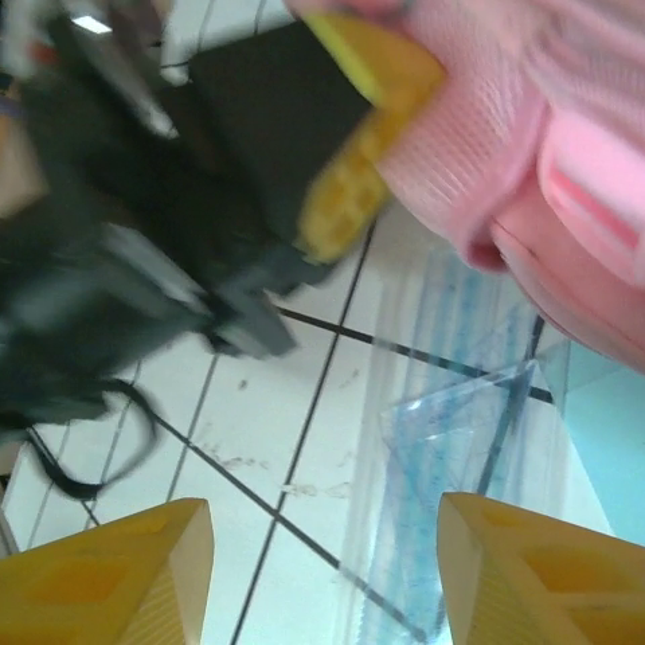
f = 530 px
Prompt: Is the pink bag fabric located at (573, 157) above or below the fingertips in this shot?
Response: Above.

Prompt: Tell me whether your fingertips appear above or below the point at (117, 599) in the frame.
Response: Above.

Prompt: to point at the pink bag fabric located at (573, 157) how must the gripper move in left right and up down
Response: Right by 52 mm, up by 55 mm.

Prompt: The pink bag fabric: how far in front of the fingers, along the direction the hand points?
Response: About 46 mm.

